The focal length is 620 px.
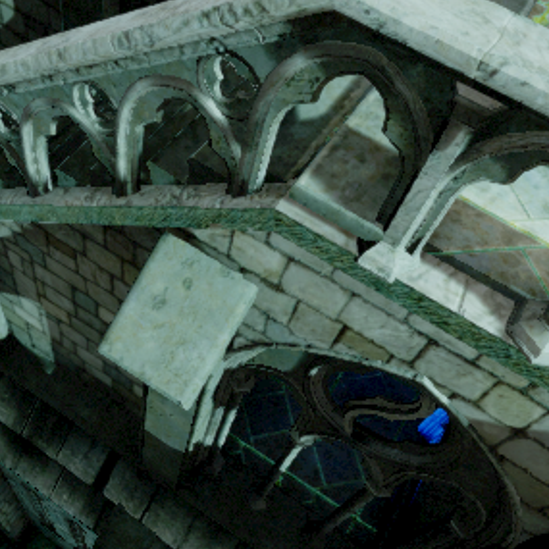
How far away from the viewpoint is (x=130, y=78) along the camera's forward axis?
3525 millimetres

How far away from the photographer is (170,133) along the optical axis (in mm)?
4633

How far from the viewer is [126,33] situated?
123 inches

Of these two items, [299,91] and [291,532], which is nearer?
[299,91]

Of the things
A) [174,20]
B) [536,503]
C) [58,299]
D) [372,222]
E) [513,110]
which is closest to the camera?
[513,110]

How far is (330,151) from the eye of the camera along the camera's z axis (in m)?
3.57

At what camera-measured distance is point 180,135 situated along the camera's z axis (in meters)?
4.33

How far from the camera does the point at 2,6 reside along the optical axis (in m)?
7.66

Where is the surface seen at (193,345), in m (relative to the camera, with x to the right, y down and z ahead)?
(-0.56, 0.49, 4.10)

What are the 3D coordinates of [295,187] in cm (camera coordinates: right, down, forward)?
(10, -46, 339)

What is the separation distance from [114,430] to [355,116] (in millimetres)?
5596

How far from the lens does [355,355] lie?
4.04 metres

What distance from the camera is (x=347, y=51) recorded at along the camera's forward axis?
270cm

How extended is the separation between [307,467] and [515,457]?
5.55 m

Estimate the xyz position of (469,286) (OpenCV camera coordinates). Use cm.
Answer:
(104, 7, 343)

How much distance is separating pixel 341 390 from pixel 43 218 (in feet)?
20.5

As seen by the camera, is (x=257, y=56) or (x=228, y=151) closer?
(x=257, y=56)

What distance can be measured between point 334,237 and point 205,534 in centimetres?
574

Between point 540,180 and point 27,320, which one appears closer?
point 540,180

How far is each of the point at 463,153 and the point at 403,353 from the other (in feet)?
4.64

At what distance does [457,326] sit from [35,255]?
4327 mm

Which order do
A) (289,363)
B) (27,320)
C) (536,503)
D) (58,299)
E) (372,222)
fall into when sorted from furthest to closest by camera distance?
(27,320)
(58,299)
(289,363)
(536,503)
(372,222)

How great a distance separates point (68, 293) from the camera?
20.5ft
